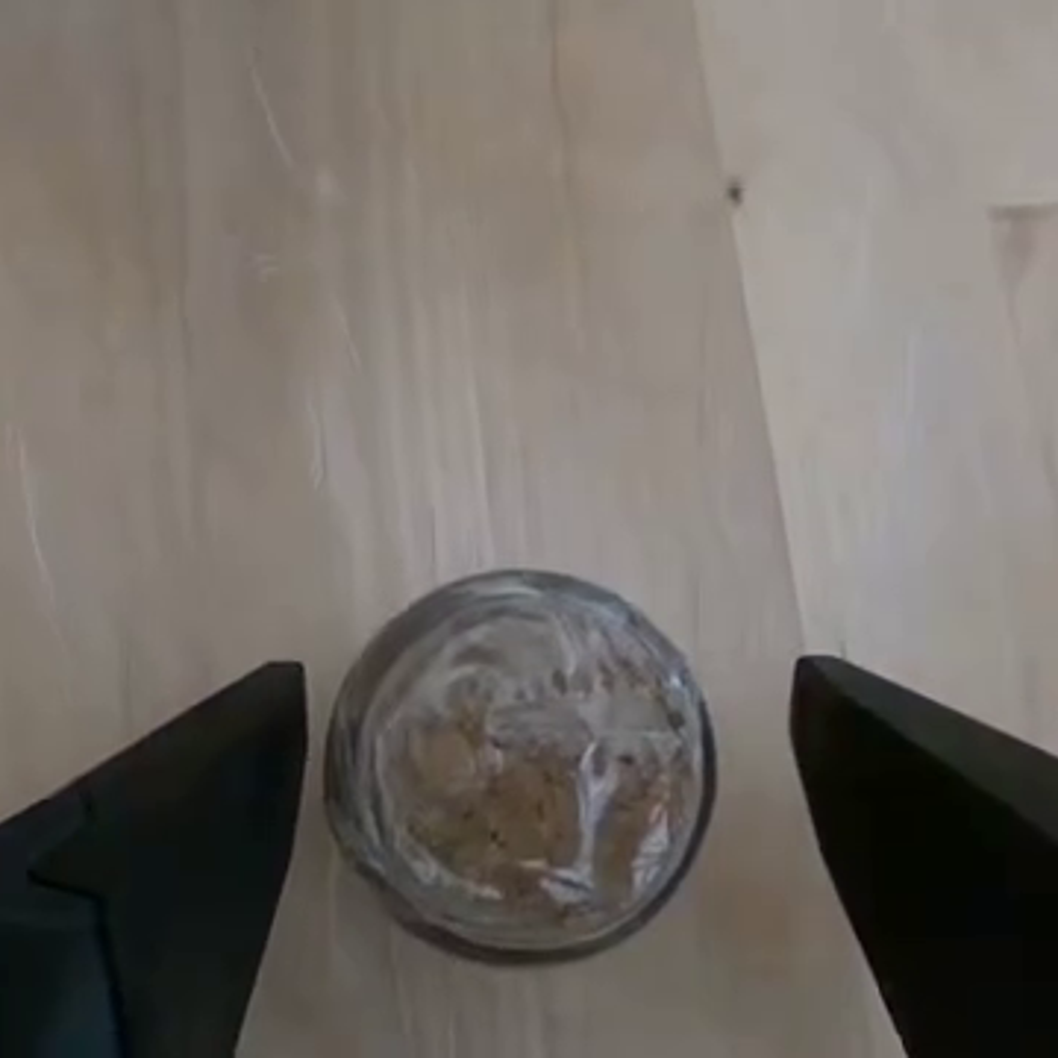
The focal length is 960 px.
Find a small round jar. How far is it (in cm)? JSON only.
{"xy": [515, 762], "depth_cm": 8.7}
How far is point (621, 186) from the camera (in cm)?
16.6
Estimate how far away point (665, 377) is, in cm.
15.8
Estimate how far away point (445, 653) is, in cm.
9.2
